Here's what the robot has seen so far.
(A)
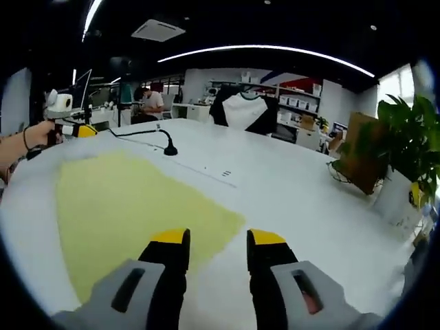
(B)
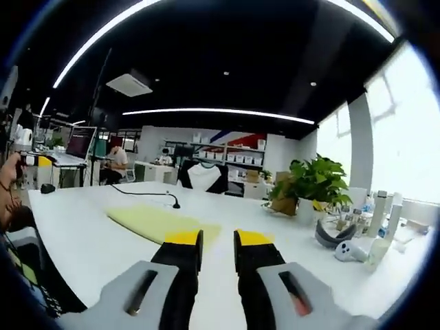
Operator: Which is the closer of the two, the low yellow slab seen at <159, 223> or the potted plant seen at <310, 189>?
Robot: the low yellow slab
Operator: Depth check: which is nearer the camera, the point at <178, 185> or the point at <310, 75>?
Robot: the point at <178, 185>
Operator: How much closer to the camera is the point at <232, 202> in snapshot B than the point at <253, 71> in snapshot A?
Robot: 342 centimetres
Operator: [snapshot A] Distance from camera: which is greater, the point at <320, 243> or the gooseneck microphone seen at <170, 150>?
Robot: the gooseneck microphone seen at <170, 150>
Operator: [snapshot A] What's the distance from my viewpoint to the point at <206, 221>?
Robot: roughly 18 centimetres
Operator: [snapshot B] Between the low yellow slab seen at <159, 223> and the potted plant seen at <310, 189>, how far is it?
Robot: roughly 65 centimetres
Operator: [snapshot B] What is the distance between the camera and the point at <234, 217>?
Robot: roughly 65 centimetres
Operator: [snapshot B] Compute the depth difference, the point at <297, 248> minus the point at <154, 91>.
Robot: roughly -283 centimetres
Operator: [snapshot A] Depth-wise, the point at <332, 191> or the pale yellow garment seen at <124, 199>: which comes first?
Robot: the pale yellow garment seen at <124, 199>
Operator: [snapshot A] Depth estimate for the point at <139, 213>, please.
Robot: roughly 17 centimetres
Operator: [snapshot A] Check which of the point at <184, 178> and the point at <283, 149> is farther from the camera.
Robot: the point at <283, 149>
